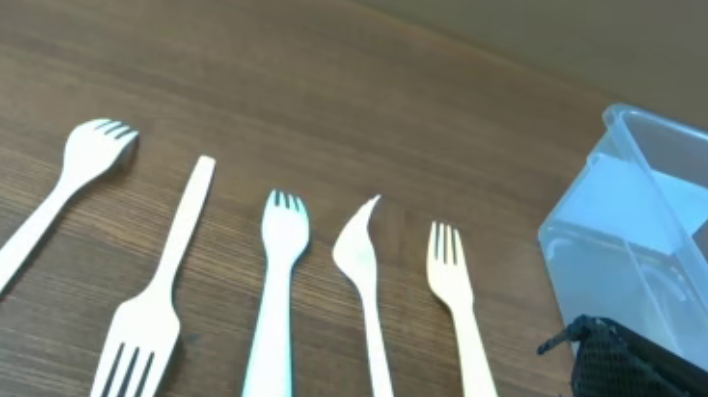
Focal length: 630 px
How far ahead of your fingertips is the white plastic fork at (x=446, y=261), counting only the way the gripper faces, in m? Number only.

0.218

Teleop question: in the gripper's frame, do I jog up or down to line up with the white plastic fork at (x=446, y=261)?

down

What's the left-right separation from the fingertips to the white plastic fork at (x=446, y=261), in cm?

right by 9.6

